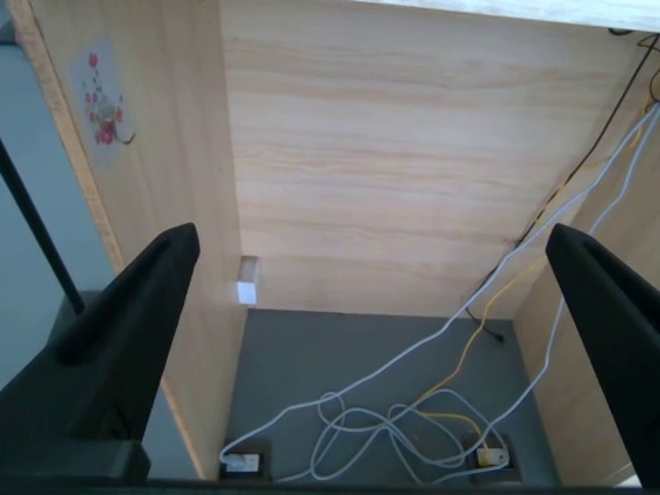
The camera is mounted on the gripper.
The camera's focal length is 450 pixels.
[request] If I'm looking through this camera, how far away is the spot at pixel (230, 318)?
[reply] Measured from the camera, the spot at pixel (230, 318) is 0.939 meters away.
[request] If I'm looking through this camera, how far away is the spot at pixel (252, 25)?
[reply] Measured from the camera, the spot at pixel (252, 25) is 0.705 meters away.
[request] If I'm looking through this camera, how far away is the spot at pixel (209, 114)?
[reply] Measured from the camera, the spot at pixel (209, 114) is 0.660 meters away.
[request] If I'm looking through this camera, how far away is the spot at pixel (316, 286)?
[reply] Measured from the camera, the spot at pixel (316, 286) is 1.133 meters away.
